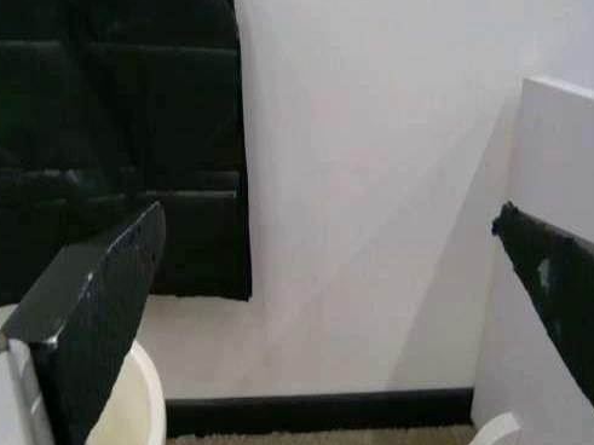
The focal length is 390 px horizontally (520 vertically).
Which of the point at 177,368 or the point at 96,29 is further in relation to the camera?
the point at 177,368

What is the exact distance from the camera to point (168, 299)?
51.9cm

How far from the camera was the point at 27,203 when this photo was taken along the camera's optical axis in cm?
43.5

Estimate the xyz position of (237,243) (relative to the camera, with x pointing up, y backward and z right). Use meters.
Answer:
(-0.018, -0.464, -0.070)

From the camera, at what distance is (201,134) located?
1.409ft

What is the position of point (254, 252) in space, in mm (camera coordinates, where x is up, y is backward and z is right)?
(-27, -499, -54)

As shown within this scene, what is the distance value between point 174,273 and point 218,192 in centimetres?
9.8

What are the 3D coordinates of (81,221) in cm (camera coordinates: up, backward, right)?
(0.1, -44.7, -24.9)

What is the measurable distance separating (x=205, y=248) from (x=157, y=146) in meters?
0.103

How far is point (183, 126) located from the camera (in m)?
0.425

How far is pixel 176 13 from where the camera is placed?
1.288 feet

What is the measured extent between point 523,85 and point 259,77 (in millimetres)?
311

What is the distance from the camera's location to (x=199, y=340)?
0.538 m

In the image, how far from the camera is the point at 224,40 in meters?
0.404

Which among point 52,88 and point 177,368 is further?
point 177,368

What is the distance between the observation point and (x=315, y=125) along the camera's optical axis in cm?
45.7

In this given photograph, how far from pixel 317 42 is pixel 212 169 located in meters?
0.158

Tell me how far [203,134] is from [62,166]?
6.26 inches

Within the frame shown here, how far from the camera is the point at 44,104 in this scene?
401 mm

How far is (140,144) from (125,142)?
0.055ft
